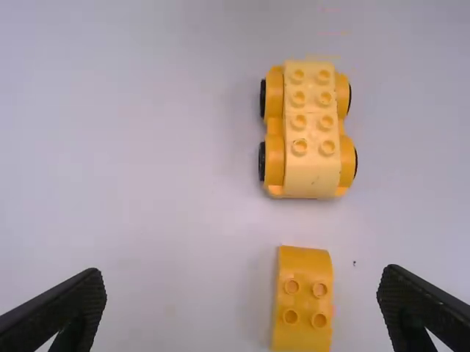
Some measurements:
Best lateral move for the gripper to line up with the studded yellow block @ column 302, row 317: right.
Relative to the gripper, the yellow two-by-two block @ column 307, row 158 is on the right.
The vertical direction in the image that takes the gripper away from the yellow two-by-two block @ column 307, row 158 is down.
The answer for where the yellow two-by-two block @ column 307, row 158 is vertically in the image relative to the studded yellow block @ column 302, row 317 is up.
